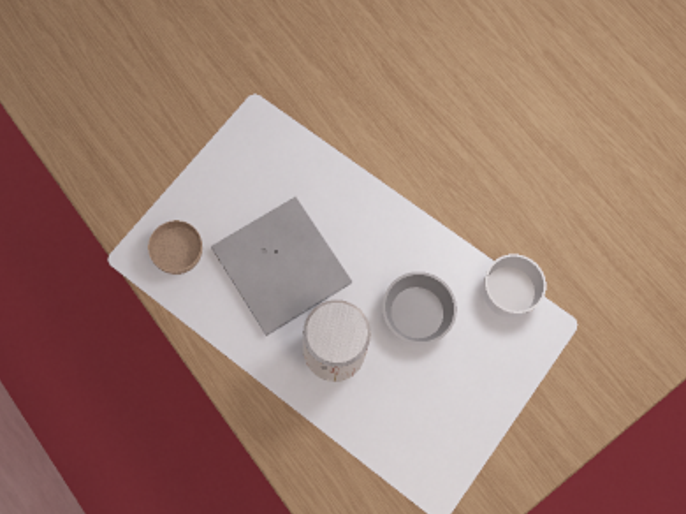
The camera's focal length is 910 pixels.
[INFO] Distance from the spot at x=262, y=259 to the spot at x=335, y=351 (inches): 7.3
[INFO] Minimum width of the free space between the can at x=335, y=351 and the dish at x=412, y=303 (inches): 1.2
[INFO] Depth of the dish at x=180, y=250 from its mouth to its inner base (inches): 0.7
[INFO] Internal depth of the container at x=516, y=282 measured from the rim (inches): 1.4
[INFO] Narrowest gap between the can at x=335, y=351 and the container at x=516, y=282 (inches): 6.0
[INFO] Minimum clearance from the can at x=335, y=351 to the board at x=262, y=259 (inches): 0.9
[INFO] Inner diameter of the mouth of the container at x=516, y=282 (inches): 2.6
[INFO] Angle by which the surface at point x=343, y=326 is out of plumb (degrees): 90
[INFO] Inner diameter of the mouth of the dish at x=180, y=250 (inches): 2.5
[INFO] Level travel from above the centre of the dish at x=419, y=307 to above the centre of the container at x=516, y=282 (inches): 4.6
